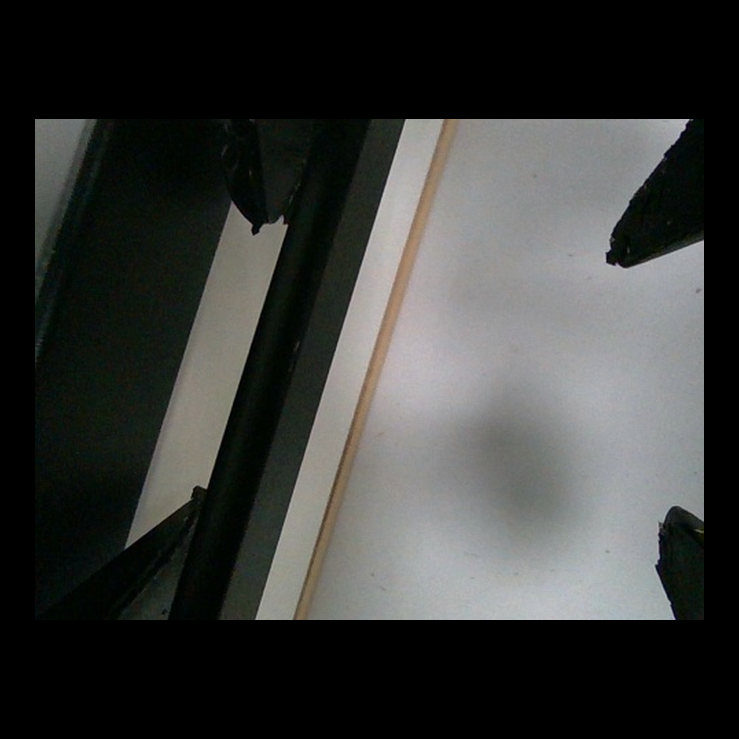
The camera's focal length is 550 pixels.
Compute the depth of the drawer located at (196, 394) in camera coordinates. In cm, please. About 12.7 cm
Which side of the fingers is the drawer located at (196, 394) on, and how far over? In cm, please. Left 5.2 cm
